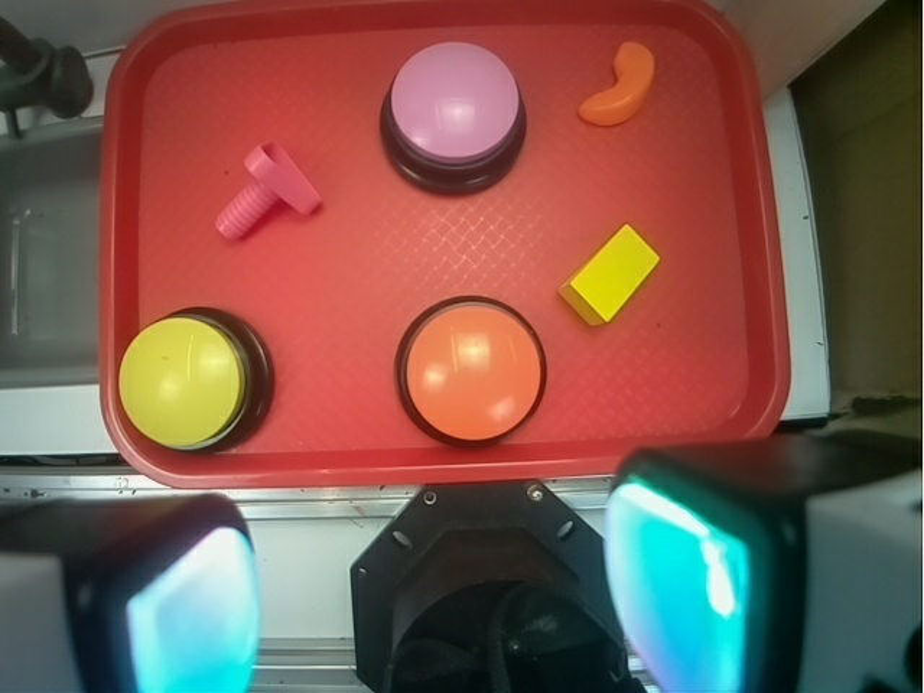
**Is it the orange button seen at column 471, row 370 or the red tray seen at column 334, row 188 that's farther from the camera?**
The red tray is further away.

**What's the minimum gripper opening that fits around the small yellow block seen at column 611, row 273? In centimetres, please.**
About 3.1 centimetres across.

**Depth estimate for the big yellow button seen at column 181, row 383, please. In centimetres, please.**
Roughly 24.7 centimetres from the viewpoint.

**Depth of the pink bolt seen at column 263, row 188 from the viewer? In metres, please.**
That's 0.268 metres.

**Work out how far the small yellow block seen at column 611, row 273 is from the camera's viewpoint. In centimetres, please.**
About 26.9 centimetres.

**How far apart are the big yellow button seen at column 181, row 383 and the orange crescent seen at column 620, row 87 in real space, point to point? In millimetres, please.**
Looks like 307 millimetres.

